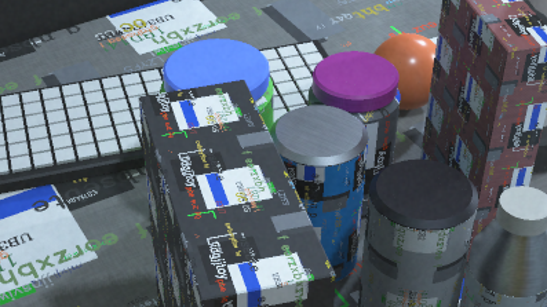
### For this image, determine the depth of the can @ 414,248. Roughly is fine.
61cm

### Give me the range from the camera to the spot at pixel 156,234. Roughly is fine.
59cm

### If you measured straight from the spot at pixel 272,227 to the can @ 414,248 with a ruler, what would you get? Roughly is fine.
17cm

### Is distance camera to the spot at pixel 349,244 smaller than 30cm? Reply YES or NO.
NO

